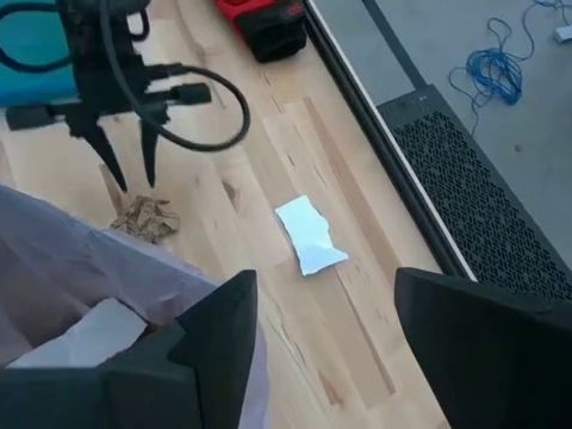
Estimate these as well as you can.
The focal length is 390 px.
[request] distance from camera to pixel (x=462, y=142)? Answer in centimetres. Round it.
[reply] 89 centimetres
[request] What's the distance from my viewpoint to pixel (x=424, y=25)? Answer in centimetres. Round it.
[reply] 194 centimetres
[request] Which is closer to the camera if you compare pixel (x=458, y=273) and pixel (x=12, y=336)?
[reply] pixel (x=12, y=336)
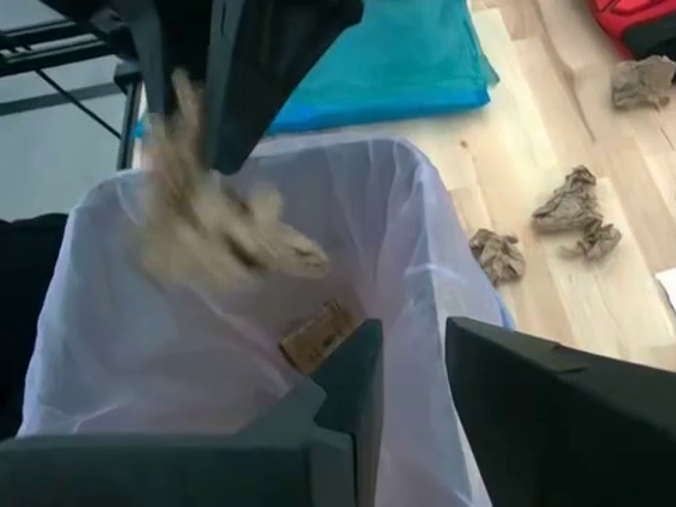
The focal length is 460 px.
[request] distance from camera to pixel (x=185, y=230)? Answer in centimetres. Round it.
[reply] 17 centimetres
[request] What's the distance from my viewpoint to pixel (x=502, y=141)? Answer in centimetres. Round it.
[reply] 51 centimetres
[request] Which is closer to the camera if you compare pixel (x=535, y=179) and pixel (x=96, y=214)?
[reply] pixel (x=96, y=214)
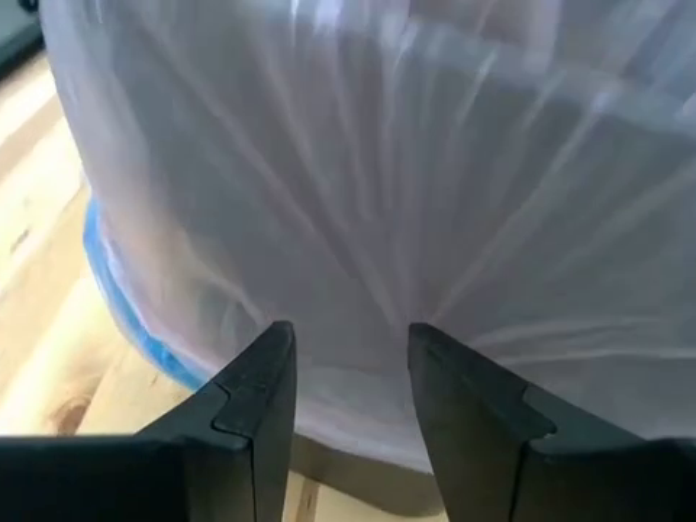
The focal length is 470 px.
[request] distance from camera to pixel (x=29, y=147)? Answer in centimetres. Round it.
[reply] 39 centimetres
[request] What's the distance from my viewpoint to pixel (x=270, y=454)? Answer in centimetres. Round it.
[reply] 8 centimetres
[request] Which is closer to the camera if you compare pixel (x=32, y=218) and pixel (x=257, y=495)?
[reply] pixel (x=257, y=495)
